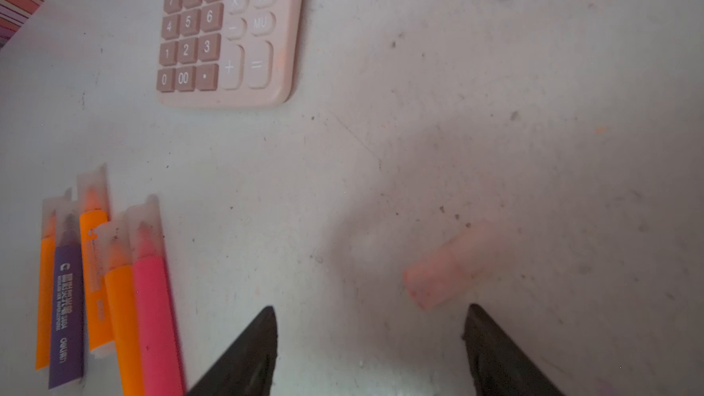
- pre-approach gripper alignment for the calculator (m; positive means left and up): [0.075, 0.089]
- remaining stroke from fingertips to the loose pen cap (m): 0.014
- the loose pen cap lateral position vs fingertips (m; use signs: + is left): -0.034
- wrist frame vert delta from the gripper axis to the loose pen cap (m; count up as positive): 0.010
